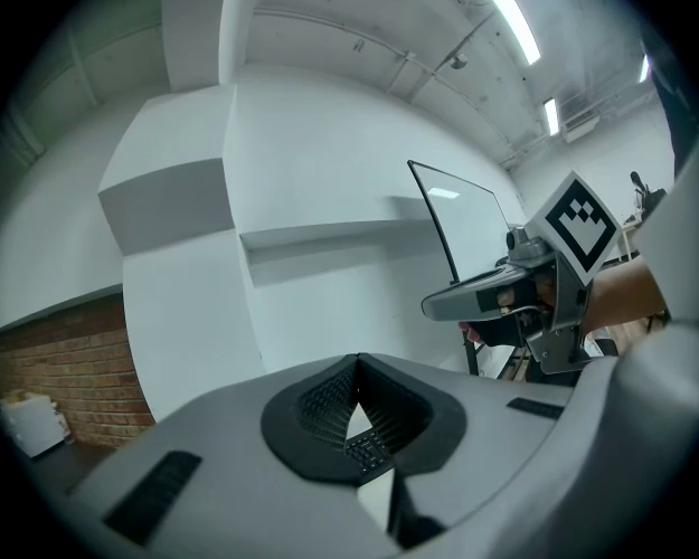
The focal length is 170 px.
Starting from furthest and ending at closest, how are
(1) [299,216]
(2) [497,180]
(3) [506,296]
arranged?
(2) [497,180] → (1) [299,216] → (3) [506,296]

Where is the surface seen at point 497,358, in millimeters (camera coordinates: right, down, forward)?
(1264, 693, 1099)

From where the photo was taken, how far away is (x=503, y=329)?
13.4cm

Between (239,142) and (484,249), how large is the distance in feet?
4.30

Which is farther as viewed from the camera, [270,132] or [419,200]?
[419,200]

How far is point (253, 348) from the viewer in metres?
0.40

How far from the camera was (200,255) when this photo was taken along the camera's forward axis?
0.39m

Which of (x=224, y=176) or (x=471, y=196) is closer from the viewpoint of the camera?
(x=224, y=176)

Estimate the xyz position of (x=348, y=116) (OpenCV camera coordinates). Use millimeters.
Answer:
(-11, -1005, 789)

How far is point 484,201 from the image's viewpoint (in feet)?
3.21

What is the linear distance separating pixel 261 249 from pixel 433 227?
1.01 m

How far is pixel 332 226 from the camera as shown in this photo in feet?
2.08

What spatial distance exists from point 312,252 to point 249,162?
1.464 ft

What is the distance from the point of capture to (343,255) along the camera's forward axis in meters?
0.77

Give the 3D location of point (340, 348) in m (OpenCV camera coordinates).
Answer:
(-0.038, 0.291, 0.684)

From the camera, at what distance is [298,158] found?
1.953 feet

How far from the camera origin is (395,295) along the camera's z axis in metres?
0.84

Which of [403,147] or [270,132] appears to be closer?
[270,132]

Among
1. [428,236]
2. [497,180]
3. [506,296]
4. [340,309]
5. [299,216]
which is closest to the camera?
[506,296]

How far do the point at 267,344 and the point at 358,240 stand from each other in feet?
2.00

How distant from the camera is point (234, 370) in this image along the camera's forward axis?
369 mm

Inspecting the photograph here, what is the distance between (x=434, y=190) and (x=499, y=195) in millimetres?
2084

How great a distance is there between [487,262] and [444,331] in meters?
0.48
